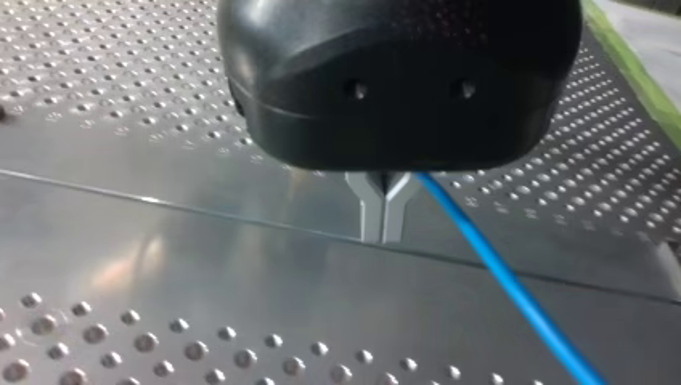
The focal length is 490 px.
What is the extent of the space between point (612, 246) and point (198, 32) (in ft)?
1.154

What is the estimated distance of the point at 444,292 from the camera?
0.252 m

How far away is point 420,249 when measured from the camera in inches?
10.73

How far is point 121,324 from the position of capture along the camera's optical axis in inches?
7.95

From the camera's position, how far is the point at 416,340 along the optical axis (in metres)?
0.226

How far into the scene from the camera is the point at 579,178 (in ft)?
1.196

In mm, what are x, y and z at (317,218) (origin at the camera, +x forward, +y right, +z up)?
(272, -16, -6)

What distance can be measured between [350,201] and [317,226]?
0.106 ft

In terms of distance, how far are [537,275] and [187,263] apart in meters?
0.189

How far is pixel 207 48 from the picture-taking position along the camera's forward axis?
0.391 m

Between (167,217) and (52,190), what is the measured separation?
5.9cm

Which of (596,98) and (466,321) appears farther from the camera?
(596,98)

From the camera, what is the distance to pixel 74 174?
259 millimetres

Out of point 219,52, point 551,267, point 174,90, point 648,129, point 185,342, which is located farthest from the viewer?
point 648,129

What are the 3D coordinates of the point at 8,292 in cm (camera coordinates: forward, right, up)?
(20.1, -13.9, -3.5)

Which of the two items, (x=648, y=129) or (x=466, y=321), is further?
(x=648, y=129)

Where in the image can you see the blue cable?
[513,289]

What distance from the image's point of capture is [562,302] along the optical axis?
26.5 cm
